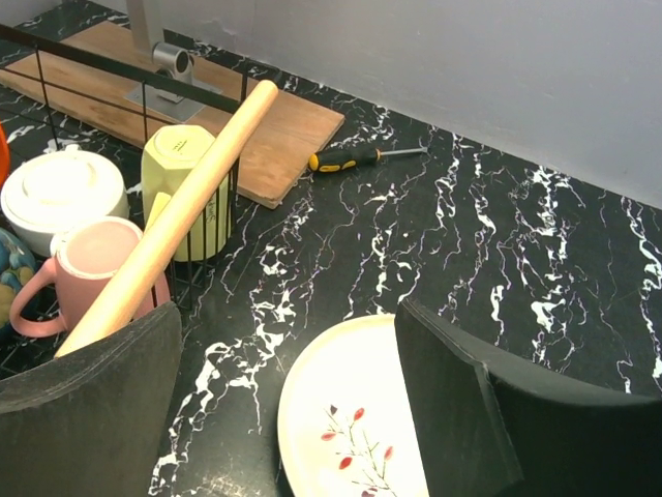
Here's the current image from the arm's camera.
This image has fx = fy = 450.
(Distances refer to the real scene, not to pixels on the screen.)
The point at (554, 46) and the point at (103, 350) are 67 cm apart.
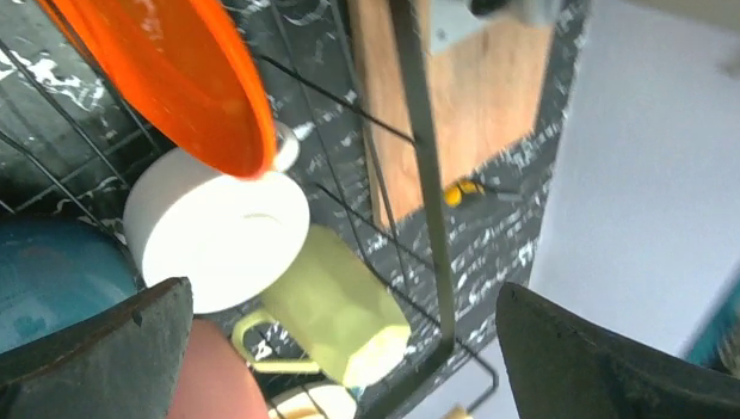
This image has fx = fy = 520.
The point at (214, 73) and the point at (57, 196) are 16 cm apart.
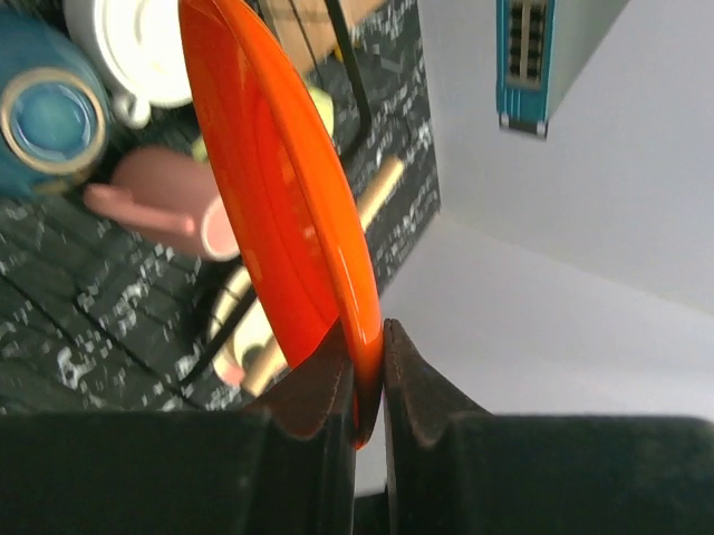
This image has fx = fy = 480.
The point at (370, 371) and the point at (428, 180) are 95 cm apart.
